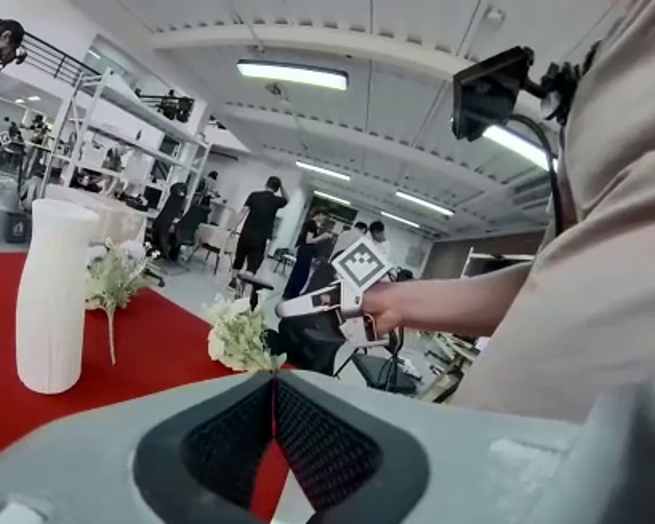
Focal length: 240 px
In this image, the spot at pixel (394, 210) is behind the vase at (58, 295) by roughly 5.3 metres.
In this image, the spot at pixel (188, 103) is behind the spot at pixel (289, 100) by roughly 2.5 metres.
Between the spot at pixel (157, 239) and the spot at pixel (168, 270), the one lying at greater depth is the spot at pixel (168, 270).
Measured in 3D, the distance from the spot at pixel (289, 100) to the vase at (58, 295) is 3.9 metres.
Measured from the camera, the spot at pixel (465, 143) is 2.9 metres away.
From where the picture was taken, the spot at pixel (250, 68) is about 2.0 metres away.
The vector from the spot at pixel (157, 239) to the spot at pixel (250, 68) has a length of 2.0 metres.
The distance from the spot at pixel (394, 210) to the spot at pixel (188, 103) is 6.7 metres.
